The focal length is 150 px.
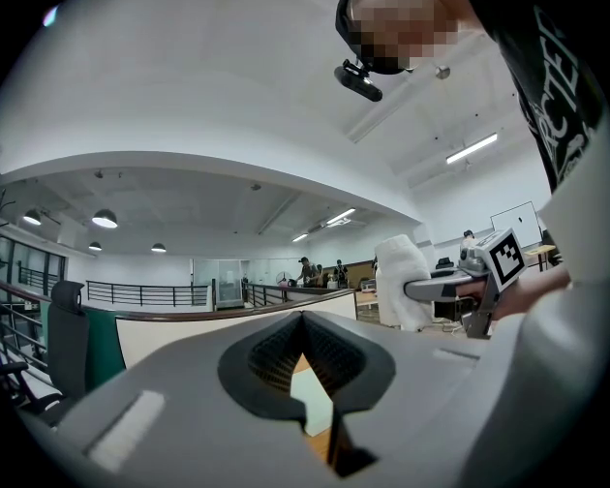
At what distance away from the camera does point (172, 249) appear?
4775mm

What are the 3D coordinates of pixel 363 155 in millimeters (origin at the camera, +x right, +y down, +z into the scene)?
(1133, -1718, 2453)

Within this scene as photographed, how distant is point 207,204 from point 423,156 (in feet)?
20.610

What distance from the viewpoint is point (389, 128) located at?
7.157ft

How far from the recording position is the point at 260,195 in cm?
402.0

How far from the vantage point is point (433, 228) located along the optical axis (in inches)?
135.77

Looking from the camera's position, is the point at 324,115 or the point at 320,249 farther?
the point at 320,249

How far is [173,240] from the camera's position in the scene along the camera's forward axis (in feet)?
15.860

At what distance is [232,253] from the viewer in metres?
6.105

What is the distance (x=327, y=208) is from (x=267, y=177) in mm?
4096

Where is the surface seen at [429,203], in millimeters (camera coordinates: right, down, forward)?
(3706, -1190, 3485)

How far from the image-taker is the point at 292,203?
4737 millimetres

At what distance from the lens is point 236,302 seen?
713.0 centimetres

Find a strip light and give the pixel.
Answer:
(470, 148)

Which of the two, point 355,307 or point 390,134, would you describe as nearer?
point 355,307

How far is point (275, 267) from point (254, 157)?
5.624m

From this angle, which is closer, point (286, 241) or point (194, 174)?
point (194, 174)

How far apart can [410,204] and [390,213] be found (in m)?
1.157
